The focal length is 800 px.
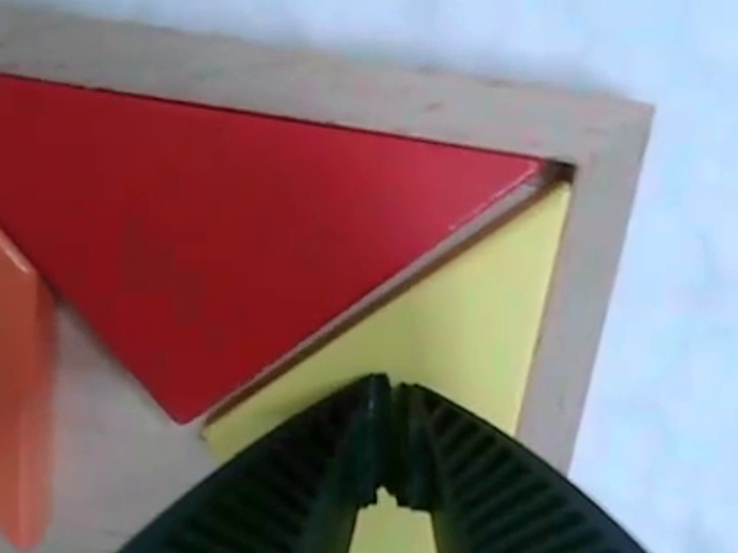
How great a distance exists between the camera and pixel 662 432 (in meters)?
0.127

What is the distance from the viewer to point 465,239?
0.116 meters

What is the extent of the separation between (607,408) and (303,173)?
0.061 m

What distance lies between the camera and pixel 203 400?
0.122m

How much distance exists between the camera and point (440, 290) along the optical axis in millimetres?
115

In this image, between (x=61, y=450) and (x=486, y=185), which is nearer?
(x=486, y=185)

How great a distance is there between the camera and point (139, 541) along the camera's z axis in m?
0.092

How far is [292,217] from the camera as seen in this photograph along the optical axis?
114 millimetres

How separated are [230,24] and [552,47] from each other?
0.045 meters

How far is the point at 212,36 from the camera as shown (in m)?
0.109

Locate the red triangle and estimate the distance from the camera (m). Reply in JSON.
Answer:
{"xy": [198, 232], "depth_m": 0.115}

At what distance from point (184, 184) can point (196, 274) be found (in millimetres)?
13

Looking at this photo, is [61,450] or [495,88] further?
[61,450]

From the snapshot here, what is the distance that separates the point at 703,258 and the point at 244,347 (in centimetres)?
7.0

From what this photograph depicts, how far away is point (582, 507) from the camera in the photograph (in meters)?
0.094

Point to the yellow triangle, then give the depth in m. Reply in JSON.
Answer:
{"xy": [465, 320], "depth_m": 0.116}

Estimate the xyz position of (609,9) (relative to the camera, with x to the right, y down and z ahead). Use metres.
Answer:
(0.034, -0.037, 0.111)

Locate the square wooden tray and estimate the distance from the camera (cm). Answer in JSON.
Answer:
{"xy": [607, 212], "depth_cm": 11.1}

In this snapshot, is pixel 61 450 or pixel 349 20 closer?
pixel 349 20

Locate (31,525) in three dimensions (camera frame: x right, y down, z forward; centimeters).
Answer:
(-5.4, 4.0, 13.3)
